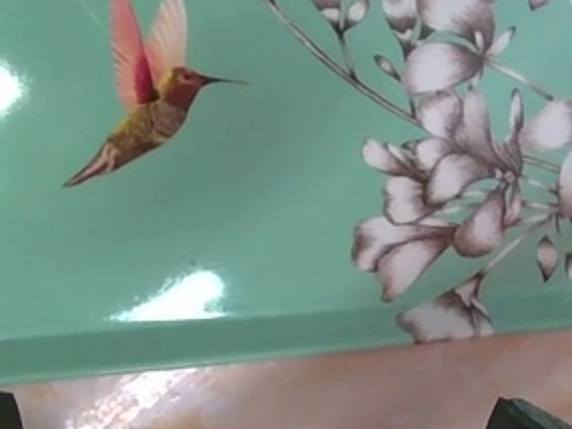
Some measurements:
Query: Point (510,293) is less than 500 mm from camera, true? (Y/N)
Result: Y
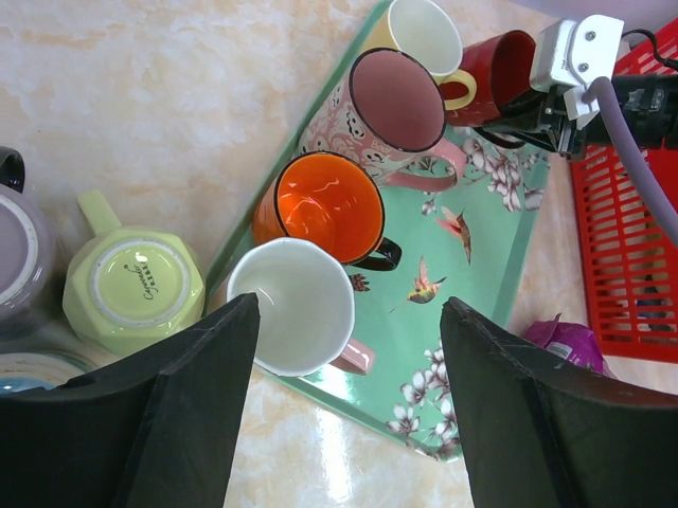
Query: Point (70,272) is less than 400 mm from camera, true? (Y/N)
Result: Y
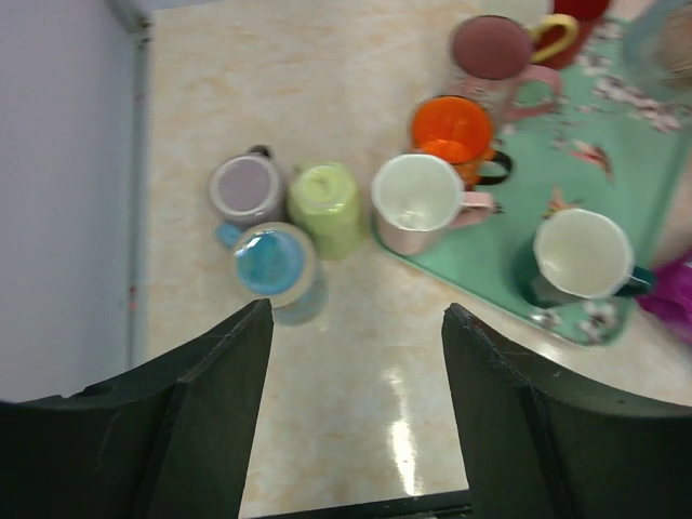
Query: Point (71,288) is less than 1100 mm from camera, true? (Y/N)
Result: Y
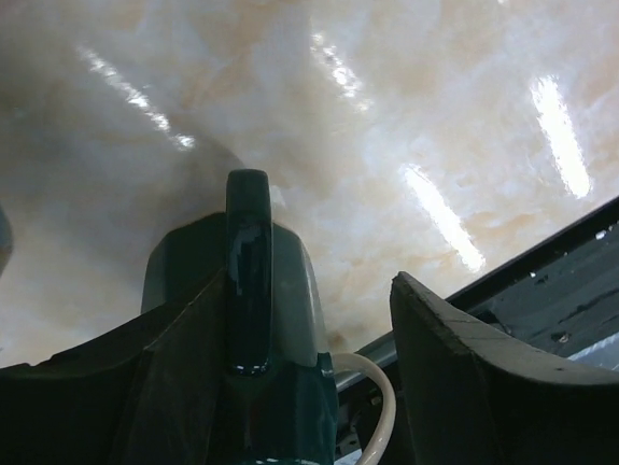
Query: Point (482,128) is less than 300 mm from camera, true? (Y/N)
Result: Y
